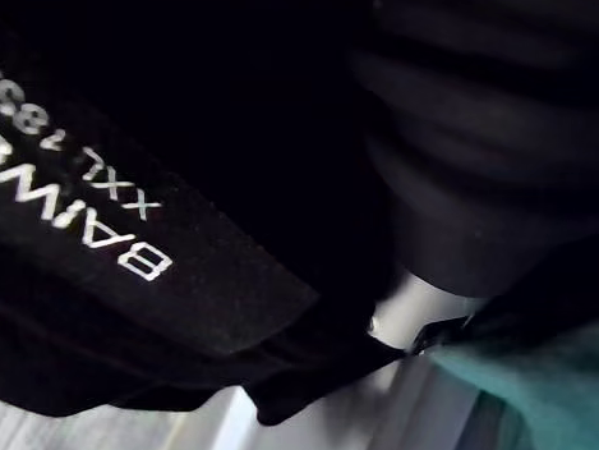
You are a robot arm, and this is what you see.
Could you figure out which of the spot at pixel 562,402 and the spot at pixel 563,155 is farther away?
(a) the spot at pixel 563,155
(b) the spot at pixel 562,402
(b) the spot at pixel 562,402
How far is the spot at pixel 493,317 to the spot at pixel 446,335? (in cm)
1.2 cm
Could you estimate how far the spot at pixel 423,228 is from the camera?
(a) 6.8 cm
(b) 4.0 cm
(a) 6.8 cm
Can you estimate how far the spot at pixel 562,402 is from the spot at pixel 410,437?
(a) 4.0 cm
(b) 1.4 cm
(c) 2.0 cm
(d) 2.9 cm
(a) 4.0 cm
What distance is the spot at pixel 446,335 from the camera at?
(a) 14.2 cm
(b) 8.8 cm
(b) 8.8 cm
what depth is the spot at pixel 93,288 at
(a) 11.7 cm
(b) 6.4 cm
(b) 6.4 cm
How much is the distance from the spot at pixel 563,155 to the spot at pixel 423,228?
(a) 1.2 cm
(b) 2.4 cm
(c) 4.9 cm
(b) 2.4 cm
